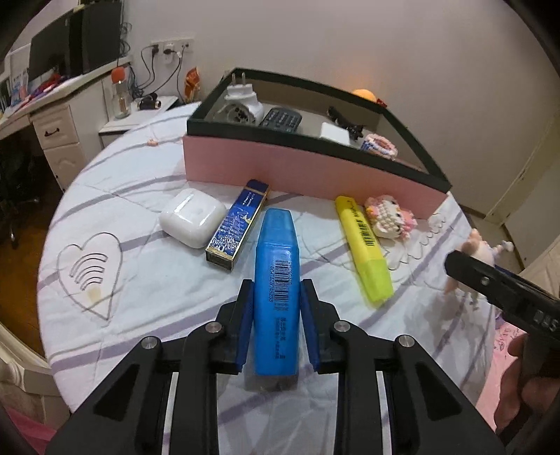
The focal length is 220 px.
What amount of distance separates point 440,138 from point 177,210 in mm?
1757

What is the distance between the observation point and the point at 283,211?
0.152m

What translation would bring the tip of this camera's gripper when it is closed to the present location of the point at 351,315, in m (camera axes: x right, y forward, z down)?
(0.053, 0.003, 0.024)

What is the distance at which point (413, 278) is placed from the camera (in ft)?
0.536

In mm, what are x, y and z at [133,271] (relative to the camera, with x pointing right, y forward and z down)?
(-93, 119, 27)

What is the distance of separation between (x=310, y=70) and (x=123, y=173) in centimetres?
109.8

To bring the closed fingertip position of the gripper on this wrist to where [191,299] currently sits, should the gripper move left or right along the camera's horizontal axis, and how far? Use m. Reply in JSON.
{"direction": "left", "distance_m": 0.051}

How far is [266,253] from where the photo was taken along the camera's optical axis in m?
0.119

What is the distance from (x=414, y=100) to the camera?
3.108 feet

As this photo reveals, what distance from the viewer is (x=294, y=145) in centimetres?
15.9

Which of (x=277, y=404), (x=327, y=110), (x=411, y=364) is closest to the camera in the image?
(x=411, y=364)

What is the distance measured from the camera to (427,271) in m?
0.171

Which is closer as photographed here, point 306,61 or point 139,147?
point 139,147

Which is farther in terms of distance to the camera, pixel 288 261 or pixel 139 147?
pixel 139 147

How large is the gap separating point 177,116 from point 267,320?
0.284 meters

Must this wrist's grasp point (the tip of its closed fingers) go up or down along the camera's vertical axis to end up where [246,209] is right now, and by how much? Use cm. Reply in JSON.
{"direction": "up", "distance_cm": 5.0}

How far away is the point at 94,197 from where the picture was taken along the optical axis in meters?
0.144

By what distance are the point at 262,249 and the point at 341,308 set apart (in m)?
0.070

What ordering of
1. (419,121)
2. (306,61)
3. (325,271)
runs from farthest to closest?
(419,121) > (306,61) > (325,271)

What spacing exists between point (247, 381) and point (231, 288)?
0.193 ft

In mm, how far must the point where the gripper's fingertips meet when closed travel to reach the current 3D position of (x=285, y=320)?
29

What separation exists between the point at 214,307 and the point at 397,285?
0.471 feet

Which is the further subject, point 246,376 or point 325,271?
point 325,271

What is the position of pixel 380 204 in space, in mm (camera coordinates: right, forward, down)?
(99, 185, -24)

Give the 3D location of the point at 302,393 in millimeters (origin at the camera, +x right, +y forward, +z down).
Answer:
(16, 97, 93)

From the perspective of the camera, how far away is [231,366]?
0.065 metres

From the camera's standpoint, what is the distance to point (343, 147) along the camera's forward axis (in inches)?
6.25
